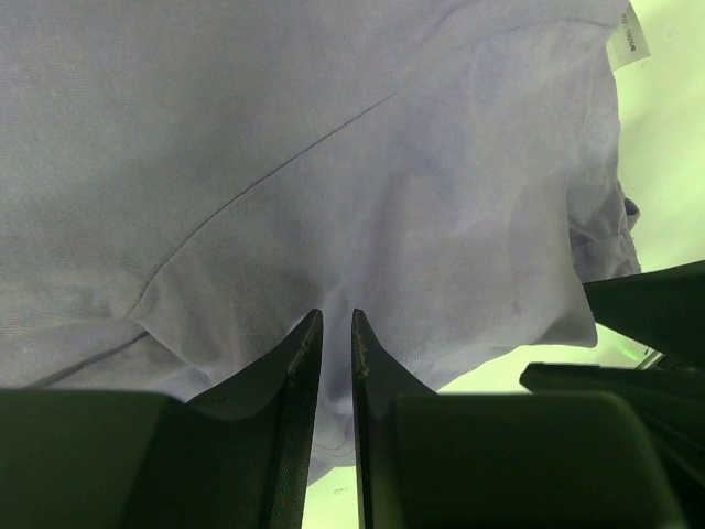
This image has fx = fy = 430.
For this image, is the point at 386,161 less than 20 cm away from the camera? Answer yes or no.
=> yes
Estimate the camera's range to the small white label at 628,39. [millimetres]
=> About 189 mm.
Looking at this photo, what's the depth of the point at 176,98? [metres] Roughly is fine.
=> 0.12 m, roughly.
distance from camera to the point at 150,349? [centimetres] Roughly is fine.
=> 14 cm.
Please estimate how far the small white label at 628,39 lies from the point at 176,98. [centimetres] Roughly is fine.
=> Somewhere around 19 cm.
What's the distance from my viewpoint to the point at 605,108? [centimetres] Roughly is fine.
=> About 20 cm from the camera.
